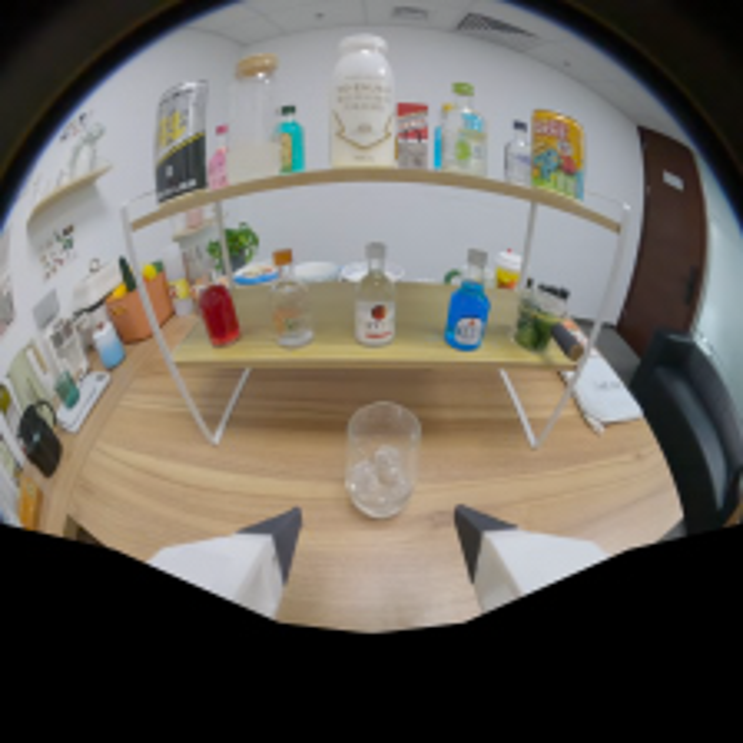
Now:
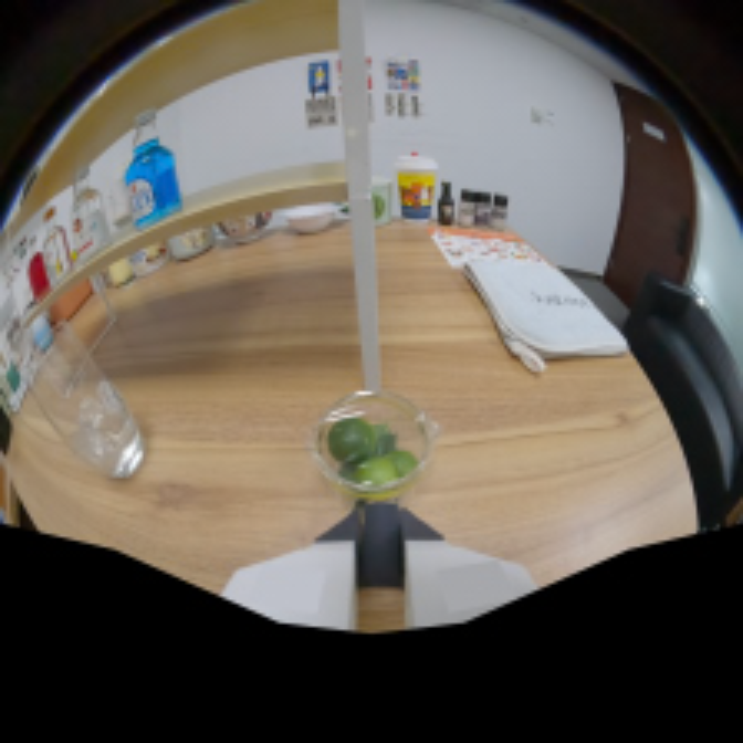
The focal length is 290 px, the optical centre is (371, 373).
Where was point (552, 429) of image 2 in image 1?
[607, 462]
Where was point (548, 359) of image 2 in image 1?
[604, 426]
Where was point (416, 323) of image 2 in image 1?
[539, 404]
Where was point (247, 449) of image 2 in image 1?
[483, 483]
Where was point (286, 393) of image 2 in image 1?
[491, 449]
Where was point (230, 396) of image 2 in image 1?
[456, 451]
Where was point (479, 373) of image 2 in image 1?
[575, 435]
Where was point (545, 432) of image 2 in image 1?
[605, 464]
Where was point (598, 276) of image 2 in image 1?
[612, 326]
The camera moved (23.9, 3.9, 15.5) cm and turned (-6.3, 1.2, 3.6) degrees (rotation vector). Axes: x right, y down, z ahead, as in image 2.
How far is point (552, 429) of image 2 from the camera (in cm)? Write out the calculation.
Match in image 1: (607, 462)
Lens distortion: too large to triangulate
Depth ~ 19.9 cm
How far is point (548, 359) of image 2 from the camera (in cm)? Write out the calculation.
Match in image 1: (604, 426)
Lens distortion: too large to triangulate
Depth ~ 25.3 cm
